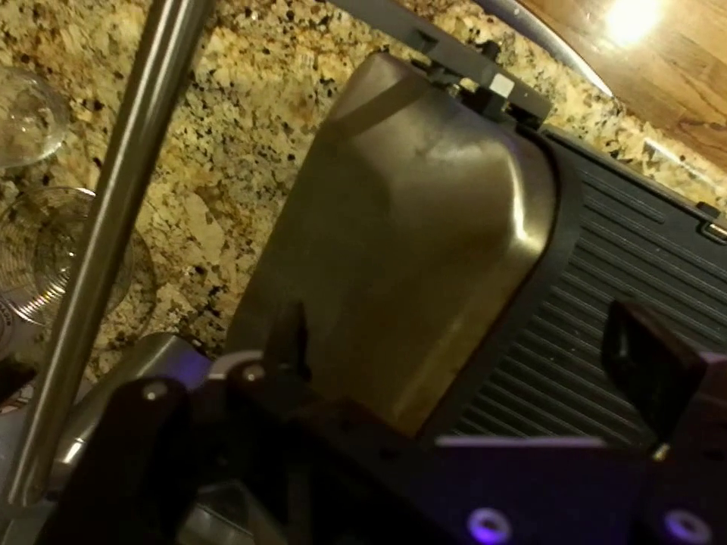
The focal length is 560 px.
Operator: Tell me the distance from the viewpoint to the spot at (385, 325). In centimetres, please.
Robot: Approx. 26.2 cm.
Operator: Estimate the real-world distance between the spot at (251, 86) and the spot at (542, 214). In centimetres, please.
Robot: Approx. 36.0 cm.
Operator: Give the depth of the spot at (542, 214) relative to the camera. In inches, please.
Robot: Approx. 8.7 in.
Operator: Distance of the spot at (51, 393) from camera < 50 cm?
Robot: Yes.
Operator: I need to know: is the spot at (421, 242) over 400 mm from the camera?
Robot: No.
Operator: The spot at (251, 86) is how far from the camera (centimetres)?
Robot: Approx. 50.2 cm.
